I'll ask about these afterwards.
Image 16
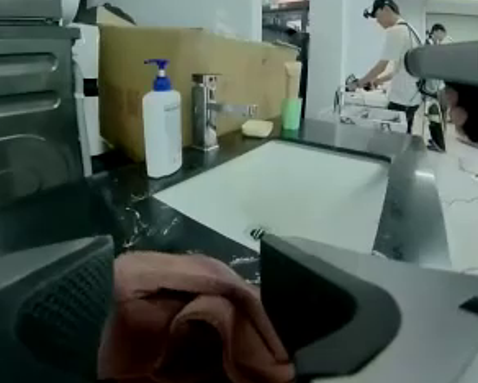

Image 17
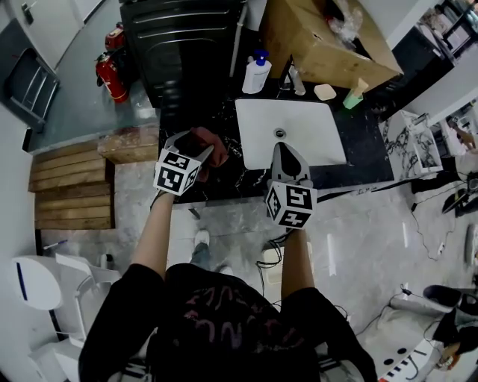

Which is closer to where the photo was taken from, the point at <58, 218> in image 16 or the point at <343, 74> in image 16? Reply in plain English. It looks like the point at <58, 218> in image 16 is nearer.
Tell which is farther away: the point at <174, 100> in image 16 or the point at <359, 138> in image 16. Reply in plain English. the point at <359, 138> in image 16
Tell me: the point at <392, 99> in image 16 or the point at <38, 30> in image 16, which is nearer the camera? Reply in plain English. The point at <38, 30> in image 16 is closest.
